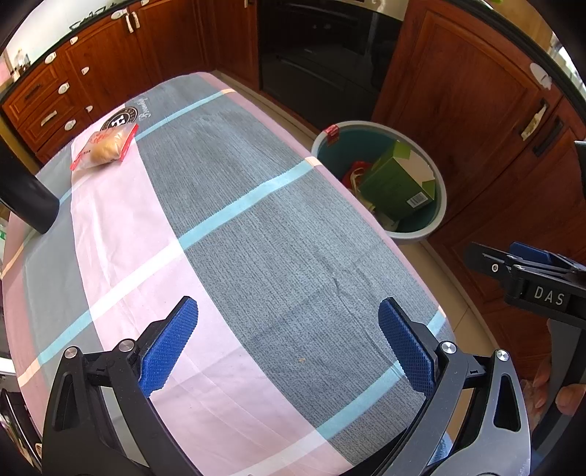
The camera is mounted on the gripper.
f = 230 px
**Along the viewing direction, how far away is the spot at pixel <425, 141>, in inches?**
17.9

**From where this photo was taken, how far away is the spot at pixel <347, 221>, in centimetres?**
20.6

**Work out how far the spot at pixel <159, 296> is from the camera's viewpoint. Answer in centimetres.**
17.2

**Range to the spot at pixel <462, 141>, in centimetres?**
36.1

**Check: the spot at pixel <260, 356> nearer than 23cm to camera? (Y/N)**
Y

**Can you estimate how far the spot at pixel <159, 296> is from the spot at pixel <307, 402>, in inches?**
6.0

